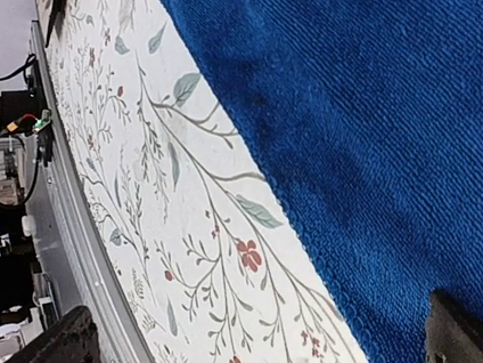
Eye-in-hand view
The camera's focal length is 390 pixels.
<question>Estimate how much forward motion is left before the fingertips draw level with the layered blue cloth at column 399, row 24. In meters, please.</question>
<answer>0.03 meters from the fingertips.</answer>
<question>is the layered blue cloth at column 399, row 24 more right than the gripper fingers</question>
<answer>Yes</answer>
